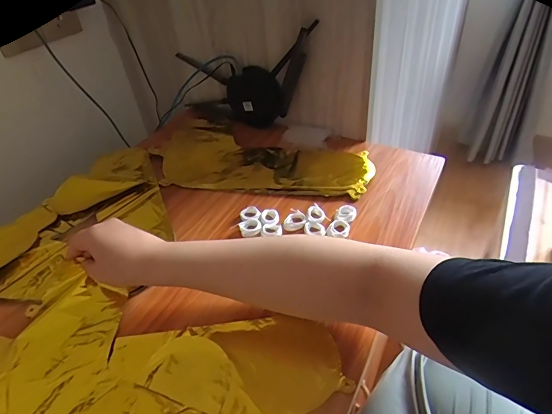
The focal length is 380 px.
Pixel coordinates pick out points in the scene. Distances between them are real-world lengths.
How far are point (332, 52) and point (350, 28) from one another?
0.180 ft

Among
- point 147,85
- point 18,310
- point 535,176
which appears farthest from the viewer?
point 535,176

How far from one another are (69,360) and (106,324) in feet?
0.167

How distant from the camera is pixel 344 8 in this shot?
58.1cm

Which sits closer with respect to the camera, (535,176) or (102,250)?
(102,250)

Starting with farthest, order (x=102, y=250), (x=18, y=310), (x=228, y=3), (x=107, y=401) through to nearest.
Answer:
(x=228, y=3), (x=18, y=310), (x=102, y=250), (x=107, y=401)

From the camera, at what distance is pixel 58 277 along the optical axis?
0.490 meters

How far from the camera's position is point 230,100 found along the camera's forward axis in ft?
2.517

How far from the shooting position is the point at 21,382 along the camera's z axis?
0.408 meters

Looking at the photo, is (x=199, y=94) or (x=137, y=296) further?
(x=199, y=94)

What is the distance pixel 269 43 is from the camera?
2.239 feet

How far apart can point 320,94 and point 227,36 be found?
0.674ft

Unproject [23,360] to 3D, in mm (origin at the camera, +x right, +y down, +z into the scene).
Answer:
(-279, 170, 426)

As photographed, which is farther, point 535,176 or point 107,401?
point 535,176

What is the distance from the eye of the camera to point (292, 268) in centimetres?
38.3

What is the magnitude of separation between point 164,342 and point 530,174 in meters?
1.041

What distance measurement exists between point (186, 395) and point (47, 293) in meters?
0.238

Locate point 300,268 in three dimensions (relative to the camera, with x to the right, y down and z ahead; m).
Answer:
(0.024, 0.060, 0.378)

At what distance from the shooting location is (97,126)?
2.723ft

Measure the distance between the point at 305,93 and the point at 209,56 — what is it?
8.29 inches

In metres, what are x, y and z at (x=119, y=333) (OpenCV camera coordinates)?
(-0.181, 0.147, 0.446)

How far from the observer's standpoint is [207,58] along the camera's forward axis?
76.4 cm

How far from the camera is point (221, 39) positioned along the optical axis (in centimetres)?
72.9
